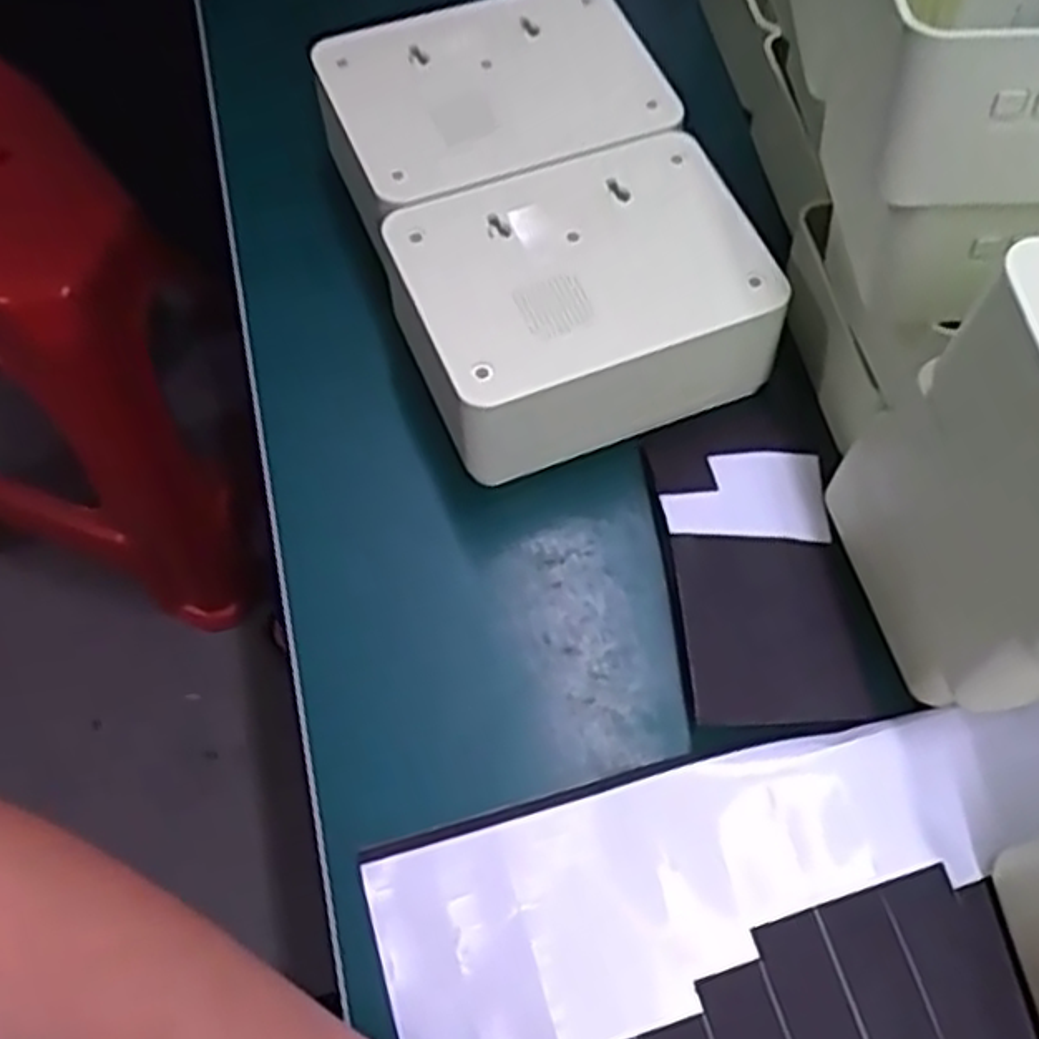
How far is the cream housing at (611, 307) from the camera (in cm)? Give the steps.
Endpoints: (414, 359), (759, 235)
Actual size ≈ 15.4 cm
Apparent size = sqrt((759 - 414)^2 + (359 - 235)^2) = 367 px
Focal length ≈ 1000 px
Depth = focal length * actual size / apparent size = 1000 * 15.4 / 367 = 42.0 cm
